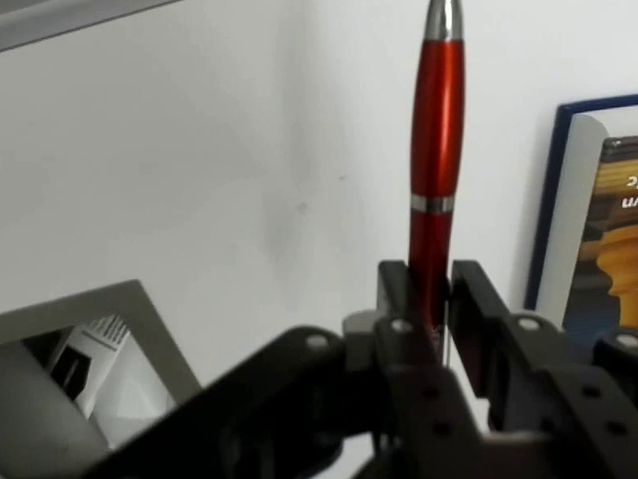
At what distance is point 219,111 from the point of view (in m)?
0.251

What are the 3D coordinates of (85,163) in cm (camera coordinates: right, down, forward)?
(-10.2, -3.3, 26.0)

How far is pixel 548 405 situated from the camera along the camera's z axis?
9.8 cm

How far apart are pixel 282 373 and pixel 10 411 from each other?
0.358m

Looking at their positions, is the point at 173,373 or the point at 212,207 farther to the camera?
the point at 173,373

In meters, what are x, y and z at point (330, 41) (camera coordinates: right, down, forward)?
(0.004, -0.079, 0.237)

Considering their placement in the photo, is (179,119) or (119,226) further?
(119,226)

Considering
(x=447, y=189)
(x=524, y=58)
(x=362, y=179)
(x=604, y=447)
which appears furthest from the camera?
(x=362, y=179)

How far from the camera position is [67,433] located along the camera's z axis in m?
0.454

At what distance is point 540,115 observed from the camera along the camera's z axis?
0.268m

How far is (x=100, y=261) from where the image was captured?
293 mm

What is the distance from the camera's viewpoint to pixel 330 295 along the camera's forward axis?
1.061 feet

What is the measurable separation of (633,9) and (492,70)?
5.9cm

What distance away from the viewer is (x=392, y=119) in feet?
0.859

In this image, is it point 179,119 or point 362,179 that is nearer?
point 179,119

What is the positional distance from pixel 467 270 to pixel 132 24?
0.515 ft

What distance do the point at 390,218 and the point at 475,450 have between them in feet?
0.707

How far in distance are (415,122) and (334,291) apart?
0.572ft

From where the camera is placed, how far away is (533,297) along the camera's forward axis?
0.336m

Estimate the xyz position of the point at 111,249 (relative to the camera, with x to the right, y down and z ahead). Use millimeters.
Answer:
(-100, 5, 289)

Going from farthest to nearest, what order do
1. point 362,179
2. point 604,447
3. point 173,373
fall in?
1. point 173,373
2. point 362,179
3. point 604,447

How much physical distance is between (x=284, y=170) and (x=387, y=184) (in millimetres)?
50

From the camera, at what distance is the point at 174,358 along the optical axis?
339 millimetres
